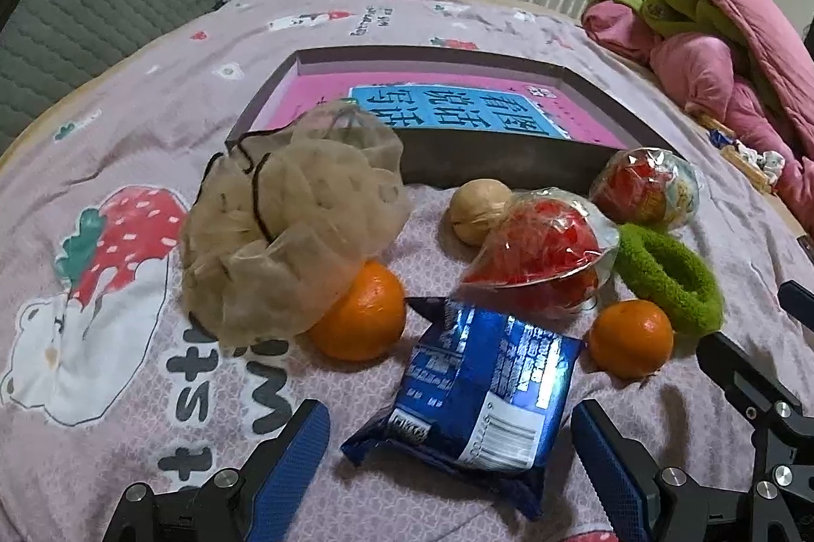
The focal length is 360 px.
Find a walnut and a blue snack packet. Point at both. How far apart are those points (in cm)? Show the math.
Walnut: pixel (479, 203), depth: about 15.3 cm
Blue snack packet: pixel (479, 383), depth: about 9.9 cm
Offset across the image: about 6.8 cm
Depth offset = 15.3 - 9.9 = 5.4 cm
Total distance = sqrt(offset across the image^2 + depth offset^2) = sqrt(6.8^2 + 5.4^2) = 8.7 cm
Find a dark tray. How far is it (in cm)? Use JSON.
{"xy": [500, 158], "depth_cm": 18.0}
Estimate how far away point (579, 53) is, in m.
0.522
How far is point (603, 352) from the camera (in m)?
0.134
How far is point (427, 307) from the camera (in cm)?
11.7
